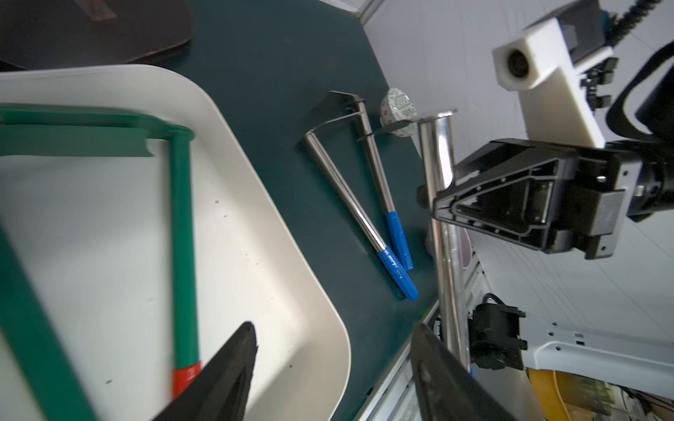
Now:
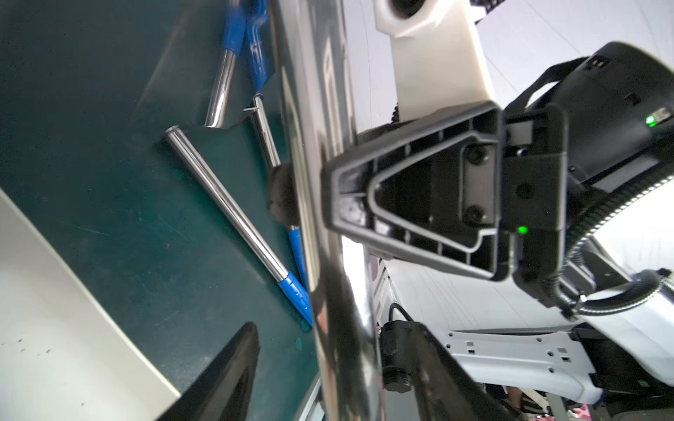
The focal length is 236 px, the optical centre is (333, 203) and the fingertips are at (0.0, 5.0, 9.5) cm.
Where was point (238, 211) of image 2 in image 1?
[350, 194]
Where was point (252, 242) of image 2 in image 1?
[359, 218]
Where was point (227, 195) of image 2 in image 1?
[342, 181]
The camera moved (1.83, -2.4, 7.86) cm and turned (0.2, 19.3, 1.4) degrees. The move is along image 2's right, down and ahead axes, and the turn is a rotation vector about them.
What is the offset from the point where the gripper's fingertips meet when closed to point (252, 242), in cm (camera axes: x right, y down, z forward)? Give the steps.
Match in image 1: (359, 218)
Lens distortion: small
Corrected for the turn = (359, 218) rotated by (-0.2, -19.3, -1.4) degrees = (279, 219)
Disparity in x = 279 - 252 = 27 px
Pixels from centre = 279 - 333 = -54 px
Depth = (focal length × move right - pixels from centre × move ahead) / disparity = (236 × 1.83 - (-54) × 7.86) / 27 = (431.88 - (-424.44)) / 27 = 856.32 / 27 = 31.7 cm
Right of the camera ≈ -10.9 cm
Down from the camera ≈ 4.9 cm
From the fingertips = (right, down, depth) - fingertips = (-10.9, 4.9, 31.7) - (0.0, 5.0, 9.5) = (-10.9, -0.1, 22.2) cm
Would closing now pinch that exact spot? no
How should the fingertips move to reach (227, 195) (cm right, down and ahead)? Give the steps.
Match in image 1: (342, 181)
Lens distortion: small
Corrected for the turn = (342, 181) rotated by (-0.2, -19.3, -1.4) degrees = (260, 182)
Disparity in x = 260 - 227 = 33 px
Pixels from centre = 260 - 333 = -73 px
Depth = (focal length × move right - pixels from centre × move ahead) / disparity = (236 × 1.83 - (-73) × 7.86) / 33 = (431.88 - (-573.78)) / 33 = 1005.66 / 33 = 30.5 cm
Right of the camera = (x - centre x) × depth / focal length = (227 - 333) × 30.5 / 236 = -13.7 cm
Down from the camera = (y - centre y) × depth / focal length = (195 - 203) × 30.5 / 236 = -1.0 cm
From the fingertips = (right, down, depth) - fingertips = (-13.7, -1.0, 30.5) - (0.0, 5.0, 9.5) = (-13.7, -6.0, 21.0) cm
Would closing now pinch that exact spot? no
